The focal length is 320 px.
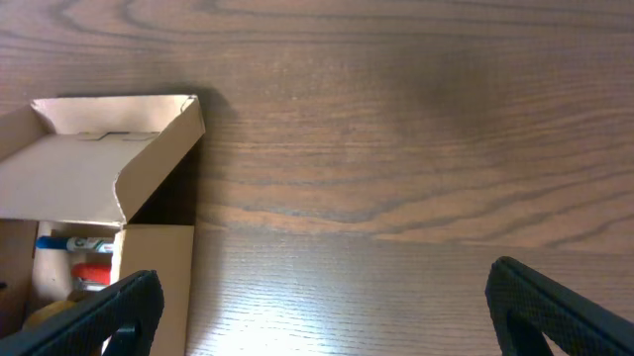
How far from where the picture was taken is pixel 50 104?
0.347 meters

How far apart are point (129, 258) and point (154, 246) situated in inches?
1.06

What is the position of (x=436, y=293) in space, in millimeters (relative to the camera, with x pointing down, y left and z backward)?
(101, -106, -278)

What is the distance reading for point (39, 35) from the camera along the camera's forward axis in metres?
0.389

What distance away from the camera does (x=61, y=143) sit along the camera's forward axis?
343 mm

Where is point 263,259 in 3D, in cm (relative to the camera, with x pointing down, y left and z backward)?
(8.0, 4.9, -30.8)

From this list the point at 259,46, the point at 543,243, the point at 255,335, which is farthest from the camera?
the point at 259,46

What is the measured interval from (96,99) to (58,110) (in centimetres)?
5.5

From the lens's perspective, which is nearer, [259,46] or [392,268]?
[392,268]

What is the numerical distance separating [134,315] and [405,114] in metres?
0.278

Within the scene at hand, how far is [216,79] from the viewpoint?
0.341 meters

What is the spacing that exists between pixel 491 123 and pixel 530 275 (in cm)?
25.2

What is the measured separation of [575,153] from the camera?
10.76 inches

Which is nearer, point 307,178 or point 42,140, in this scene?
point 307,178

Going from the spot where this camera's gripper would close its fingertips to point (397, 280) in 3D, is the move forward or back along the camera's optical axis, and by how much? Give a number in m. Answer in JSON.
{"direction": "forward", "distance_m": 0.190}

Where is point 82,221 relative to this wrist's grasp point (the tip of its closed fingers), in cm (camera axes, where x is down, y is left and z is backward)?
(-0.3, 16.5, -13.3)

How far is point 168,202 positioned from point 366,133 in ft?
0.697

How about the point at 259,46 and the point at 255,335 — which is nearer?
the point at 255,335

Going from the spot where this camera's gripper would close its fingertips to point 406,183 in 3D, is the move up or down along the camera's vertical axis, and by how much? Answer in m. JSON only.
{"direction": "up", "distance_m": 0.029}

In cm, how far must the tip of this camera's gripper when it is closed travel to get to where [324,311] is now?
21.6

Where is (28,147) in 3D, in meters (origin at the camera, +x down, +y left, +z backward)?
(-0.031, 0.311, -0.346)

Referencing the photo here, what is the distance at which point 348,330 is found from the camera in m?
0.286

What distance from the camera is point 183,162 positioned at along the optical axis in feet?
1.099

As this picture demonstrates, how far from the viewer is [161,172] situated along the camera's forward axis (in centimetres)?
26.4

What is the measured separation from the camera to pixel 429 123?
0.298 meters

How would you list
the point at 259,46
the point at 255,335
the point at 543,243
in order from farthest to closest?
the point at 259,46 > the point at 255,335 > the point at 543,243

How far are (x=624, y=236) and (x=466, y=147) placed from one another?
5.54 inches
